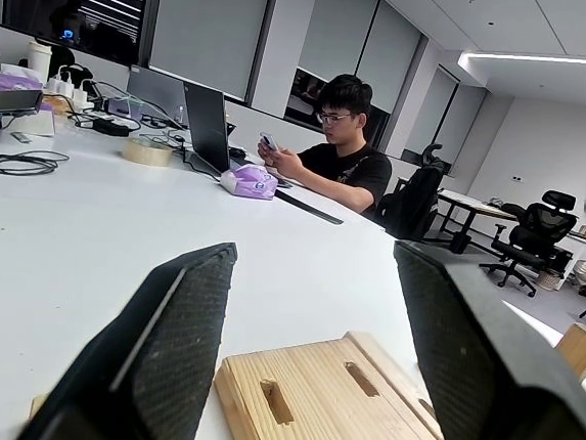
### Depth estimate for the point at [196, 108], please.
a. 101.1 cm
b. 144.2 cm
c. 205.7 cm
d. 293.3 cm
a. 101.1 cm

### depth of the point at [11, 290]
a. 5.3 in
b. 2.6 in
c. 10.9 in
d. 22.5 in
c. 10.9 in

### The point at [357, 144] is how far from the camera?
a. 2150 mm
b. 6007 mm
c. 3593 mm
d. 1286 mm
d. 1286 mm

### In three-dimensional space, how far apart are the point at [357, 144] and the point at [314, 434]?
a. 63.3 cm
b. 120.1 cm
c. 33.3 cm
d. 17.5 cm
b. 120.1 cm

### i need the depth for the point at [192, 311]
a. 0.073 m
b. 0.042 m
a. 0.073 m

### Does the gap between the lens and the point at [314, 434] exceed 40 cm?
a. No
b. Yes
a. No

